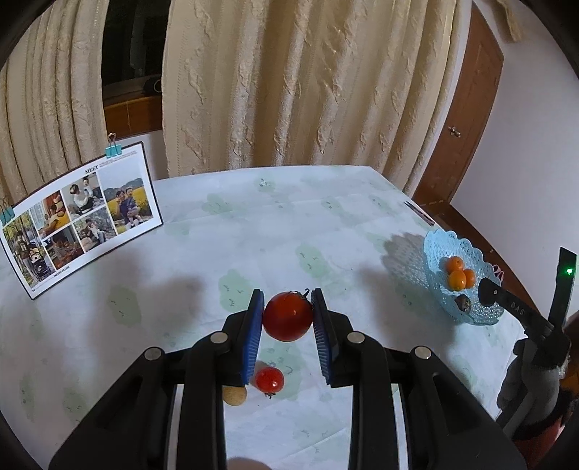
Comparing the surface at column 466, row 198 and the surface at column 348, row 103, the smaller distance from the camera belongs to the surface at column 348, row 103.
The surface at column 430, row 80 is at a depth of 24.7 in.
The range from the camera to the surface at column 360, row 305 is 11.0 in.
Of the surface at column 292, row 221 and the surface at column 370, row 84, the camera is closer to the surface at column 292, row 221.
The z-distance from the camera to the surface at column 358, row 52 is 22.1 in.
